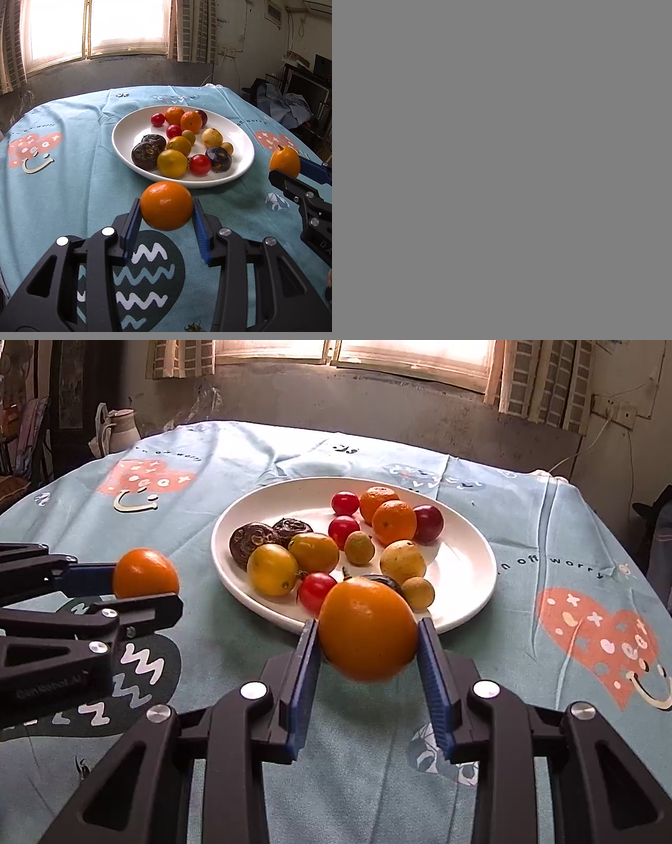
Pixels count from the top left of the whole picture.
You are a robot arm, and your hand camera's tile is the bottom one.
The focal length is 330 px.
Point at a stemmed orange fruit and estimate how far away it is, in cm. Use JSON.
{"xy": [369, 629], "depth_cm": 10.4}
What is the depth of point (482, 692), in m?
0.07
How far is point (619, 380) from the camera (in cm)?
80.8
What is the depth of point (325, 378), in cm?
104.2
